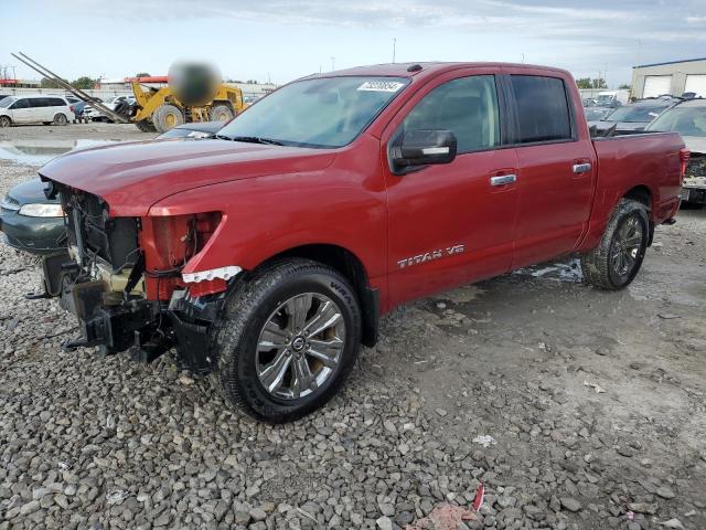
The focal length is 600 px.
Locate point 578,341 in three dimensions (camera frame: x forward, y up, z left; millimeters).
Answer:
(4402, -559, -1645)

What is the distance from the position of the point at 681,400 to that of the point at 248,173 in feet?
9.24

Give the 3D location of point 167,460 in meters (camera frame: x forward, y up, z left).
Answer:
(2.91, -0.94, 0.90)

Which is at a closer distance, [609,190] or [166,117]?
[609,190]

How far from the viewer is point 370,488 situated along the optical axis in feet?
9.05

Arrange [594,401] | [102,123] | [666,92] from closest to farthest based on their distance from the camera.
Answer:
[594,401] < [102,123] < [666,92]

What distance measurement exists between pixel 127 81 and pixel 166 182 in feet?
85.5

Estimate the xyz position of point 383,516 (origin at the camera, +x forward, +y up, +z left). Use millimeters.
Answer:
(2590, -1077, -130)

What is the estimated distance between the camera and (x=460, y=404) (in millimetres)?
3473

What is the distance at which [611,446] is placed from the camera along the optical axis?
309 cm

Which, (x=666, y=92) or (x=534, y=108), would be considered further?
(x=666, y=92)

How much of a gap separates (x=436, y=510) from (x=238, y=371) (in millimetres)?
1101

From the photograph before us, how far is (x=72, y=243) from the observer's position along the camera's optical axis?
367cm

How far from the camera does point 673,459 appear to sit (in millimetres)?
2982

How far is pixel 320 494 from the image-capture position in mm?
2717

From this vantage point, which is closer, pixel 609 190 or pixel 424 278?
pixel 424 278

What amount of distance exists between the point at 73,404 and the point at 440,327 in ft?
8.40

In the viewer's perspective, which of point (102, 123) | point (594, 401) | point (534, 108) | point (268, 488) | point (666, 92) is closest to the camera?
point (268, 488)

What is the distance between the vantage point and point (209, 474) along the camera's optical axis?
282 centimetres

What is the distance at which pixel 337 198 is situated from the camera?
3100 mm

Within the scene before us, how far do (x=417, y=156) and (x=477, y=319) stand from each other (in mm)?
1952

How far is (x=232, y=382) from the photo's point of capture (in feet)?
9.53

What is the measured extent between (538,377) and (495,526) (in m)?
1.45
